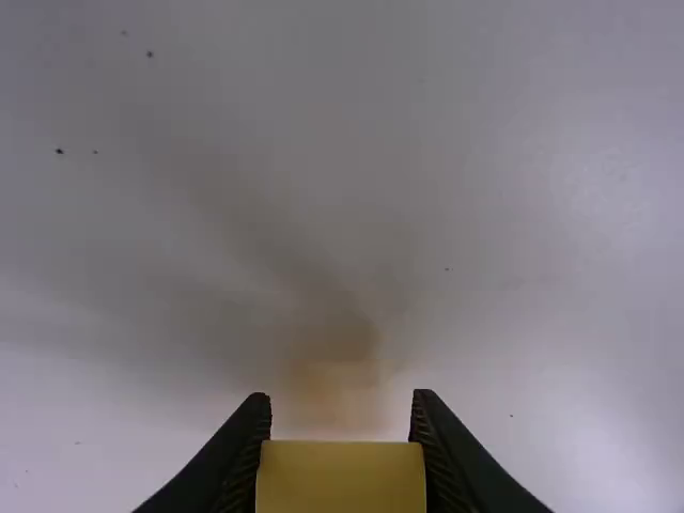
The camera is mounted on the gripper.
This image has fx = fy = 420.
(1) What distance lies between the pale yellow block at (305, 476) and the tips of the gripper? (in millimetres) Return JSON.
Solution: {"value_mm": 20}
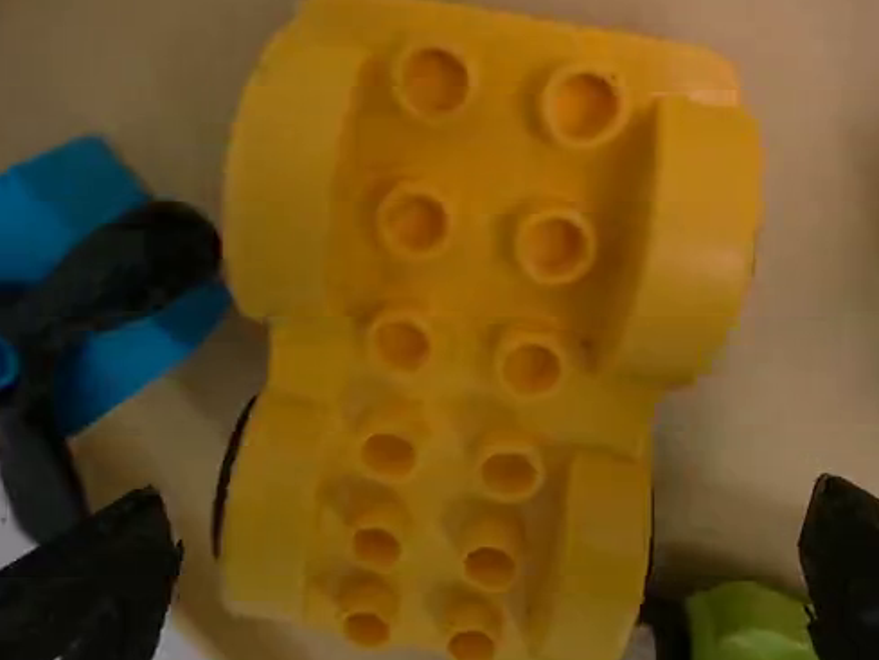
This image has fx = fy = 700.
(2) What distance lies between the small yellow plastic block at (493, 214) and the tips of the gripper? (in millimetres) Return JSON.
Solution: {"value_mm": 43}
